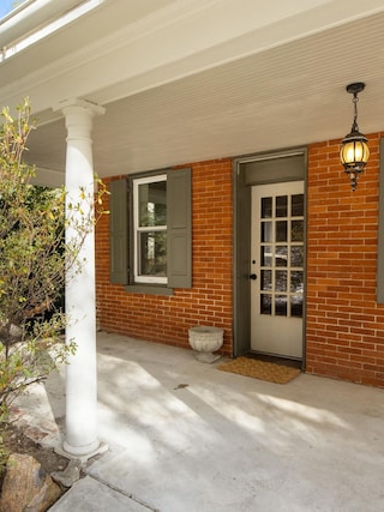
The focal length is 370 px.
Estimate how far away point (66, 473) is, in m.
2.066
